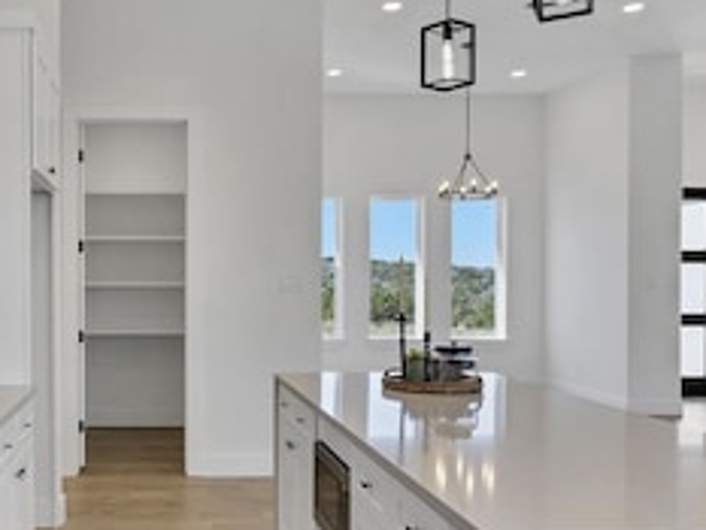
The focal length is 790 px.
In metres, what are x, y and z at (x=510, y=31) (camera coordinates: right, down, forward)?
(1.27, -2.06, 7.51)

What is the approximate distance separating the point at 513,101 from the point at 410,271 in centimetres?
236

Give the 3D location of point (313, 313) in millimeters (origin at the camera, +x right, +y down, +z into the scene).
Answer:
(-322, 332, 5516)

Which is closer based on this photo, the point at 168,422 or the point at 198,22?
the point at 198,22

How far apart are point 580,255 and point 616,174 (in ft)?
3.38

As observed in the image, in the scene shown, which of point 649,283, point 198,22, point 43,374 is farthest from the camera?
point 649,283

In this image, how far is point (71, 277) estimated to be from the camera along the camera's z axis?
4779 mm

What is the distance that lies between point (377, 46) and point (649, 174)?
2.90m

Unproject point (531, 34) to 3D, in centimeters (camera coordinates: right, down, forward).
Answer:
(146, -205, 760)

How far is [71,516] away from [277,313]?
1.95 meters

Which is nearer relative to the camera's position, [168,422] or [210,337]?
[210,337]

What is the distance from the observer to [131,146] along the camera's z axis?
20.6ft

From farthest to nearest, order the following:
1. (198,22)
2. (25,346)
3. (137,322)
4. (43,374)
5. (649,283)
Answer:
(649,283)
(137,322)
(198,22)
(43,374)
(25,346)

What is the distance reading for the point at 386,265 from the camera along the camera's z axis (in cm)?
960

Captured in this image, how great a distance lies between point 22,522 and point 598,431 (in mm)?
1997

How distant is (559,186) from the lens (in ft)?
32.0

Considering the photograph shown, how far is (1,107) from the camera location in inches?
120

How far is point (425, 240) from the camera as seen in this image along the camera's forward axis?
9.67 m

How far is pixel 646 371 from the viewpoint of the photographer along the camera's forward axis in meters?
8.50

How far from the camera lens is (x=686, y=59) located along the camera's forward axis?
8.75 metres

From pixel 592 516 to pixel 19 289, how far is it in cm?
233

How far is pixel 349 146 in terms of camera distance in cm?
948

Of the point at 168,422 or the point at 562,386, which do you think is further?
the point at 562,386
